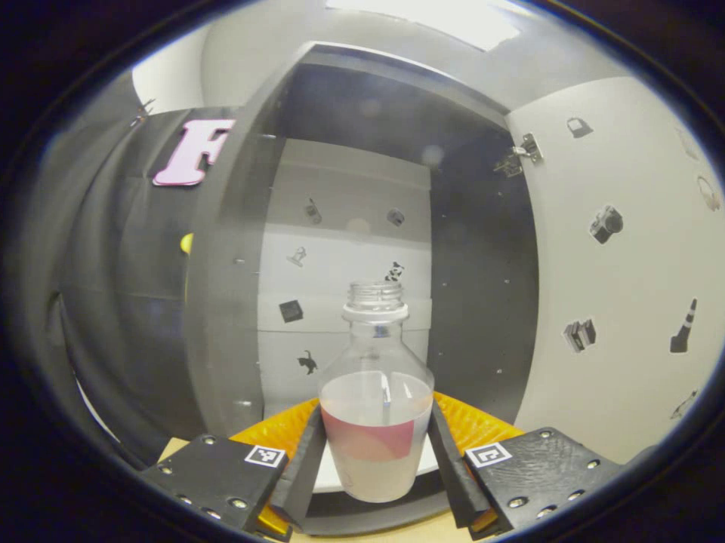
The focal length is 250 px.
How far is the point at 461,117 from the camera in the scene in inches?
11.95

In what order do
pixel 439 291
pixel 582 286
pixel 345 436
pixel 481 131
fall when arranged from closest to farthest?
pixel 345 436 → pixel 582 286 → pixel 481 131 → pixel 439 291

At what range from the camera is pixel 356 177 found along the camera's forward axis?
51.4cm

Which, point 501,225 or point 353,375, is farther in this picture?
point 501,225

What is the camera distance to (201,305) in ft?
0.411

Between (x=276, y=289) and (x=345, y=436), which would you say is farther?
(x=276, y=289)

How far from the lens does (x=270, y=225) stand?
43.7 cm

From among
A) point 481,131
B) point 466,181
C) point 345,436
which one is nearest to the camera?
point 345,436

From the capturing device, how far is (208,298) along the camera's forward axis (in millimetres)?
133

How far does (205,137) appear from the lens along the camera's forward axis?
0.611 meters

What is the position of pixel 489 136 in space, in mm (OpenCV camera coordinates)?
(232, -289, 338)

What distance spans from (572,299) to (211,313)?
36.4cm

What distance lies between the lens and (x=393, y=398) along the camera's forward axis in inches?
3.47

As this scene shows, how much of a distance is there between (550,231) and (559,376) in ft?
0.725

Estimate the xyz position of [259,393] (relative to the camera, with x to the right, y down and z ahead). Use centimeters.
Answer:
(-18.4, 23.9, 34.5)

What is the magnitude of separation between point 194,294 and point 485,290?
0.404 m

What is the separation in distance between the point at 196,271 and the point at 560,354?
0.380 meters

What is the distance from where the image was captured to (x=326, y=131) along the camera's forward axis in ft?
1.410

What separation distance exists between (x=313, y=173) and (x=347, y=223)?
15.1 centimetres

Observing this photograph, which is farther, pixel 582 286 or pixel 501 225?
pixel 501 225

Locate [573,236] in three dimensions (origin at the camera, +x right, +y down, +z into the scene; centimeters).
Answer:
(25.9, -5.2, 21.1)

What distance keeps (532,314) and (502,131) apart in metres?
0.356

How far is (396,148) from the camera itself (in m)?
0.486
